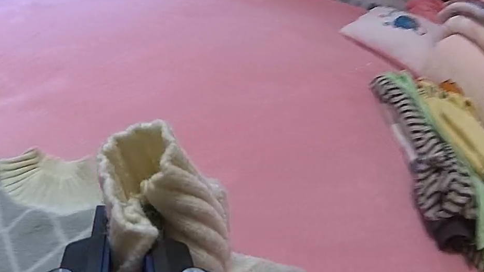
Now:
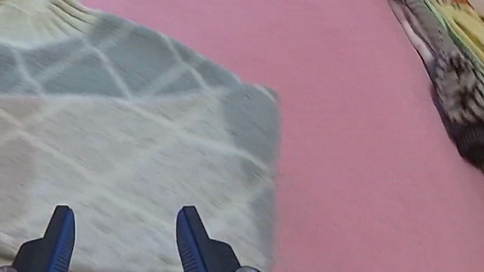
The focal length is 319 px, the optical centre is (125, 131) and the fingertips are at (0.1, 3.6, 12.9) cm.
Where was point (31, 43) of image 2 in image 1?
[65, 209]
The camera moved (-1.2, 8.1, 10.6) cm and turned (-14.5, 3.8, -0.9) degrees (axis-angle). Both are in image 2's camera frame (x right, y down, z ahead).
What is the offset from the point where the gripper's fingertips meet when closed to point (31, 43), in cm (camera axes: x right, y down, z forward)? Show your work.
Match in image 1: (65, 209)
Lens distortion: too large to triangulate
Depth by eye ≈ 28.8 cm
Right of the camera ≈ -8.9 cm
Down from the camera ≈ -8.4 cm
From the fingertips = (right, down, depth) - fingertips = (-8.9, -8.4, 28.8) - (0.1, 3.6, 12.9) = (-9.0, -12.0, 15.9) cm
If I closed now, would that point be between the fingertips? no
